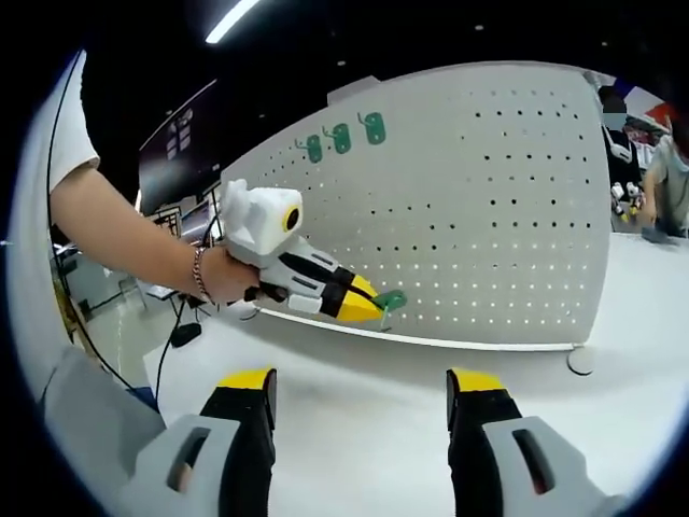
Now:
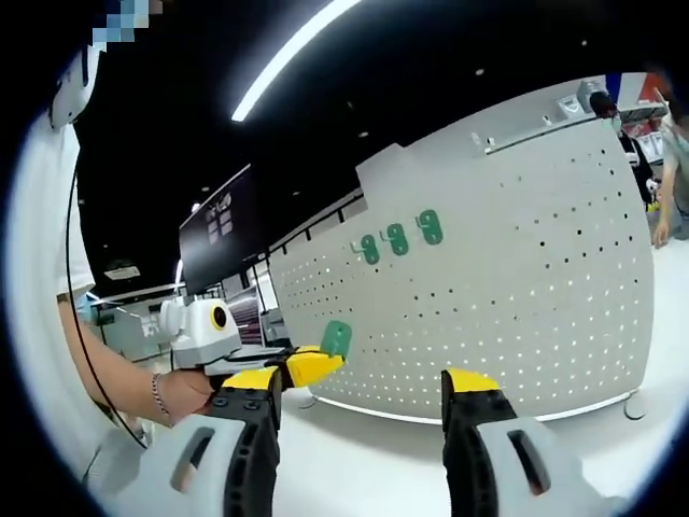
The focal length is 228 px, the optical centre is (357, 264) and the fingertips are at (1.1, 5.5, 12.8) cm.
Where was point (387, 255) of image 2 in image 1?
[329, 154]
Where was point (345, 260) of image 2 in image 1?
[290, 159]
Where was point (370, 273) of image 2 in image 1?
[313, 172]
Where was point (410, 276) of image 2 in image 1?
[350, 176]
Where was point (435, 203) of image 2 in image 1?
[383, 107]
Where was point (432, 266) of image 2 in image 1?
[373, 166]
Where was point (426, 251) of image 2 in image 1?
[368, 150]
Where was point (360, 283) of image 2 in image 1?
[301, 183]
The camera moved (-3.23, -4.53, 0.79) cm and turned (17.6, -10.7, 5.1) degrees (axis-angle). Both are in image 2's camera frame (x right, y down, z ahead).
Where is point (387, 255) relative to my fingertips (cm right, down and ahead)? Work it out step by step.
Same point in image 1: (329, 154)
Lens distortion: too large to triangulate
Depth ~ 32.7 cm
Right of the camera = (x - centre x) * depth / focal length = (387 - 357) * 32.7 / 228 = 4.3 cm
Down from the camera = (y - centre y) * depth / focal length = (255 - 264) * 32.7 / 228 = -1.3 cm
Offset = (right, down, depth) - fingertips = (4.3, -1.3, 32.7) - (1.1, 5.5, 12.8) = (3.2, -6.8, 19.9) cm
Between the fingers? no
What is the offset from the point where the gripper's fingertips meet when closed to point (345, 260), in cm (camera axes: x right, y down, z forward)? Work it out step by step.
Same point in image 1: (290, 159)
Lens distortion: too large to triangulate
Depth ~ 37.9 cm
Right of the camera = (x - centre x) * depth / focal length = (345 - 357) * 37.9 / 228 = -2.0 cm
Down from the camera = (y - centre y) * depth / focal length = (260 - 264) * 37.9 / 228 = -0.7 cm
Offset = (right, down, depth) - fingertips = (-2.0, -0.7, 37.9) - (1.1, 5.5, 12.8) = (-3.1, -6.2, 25.1) cm
Between the fingers? no
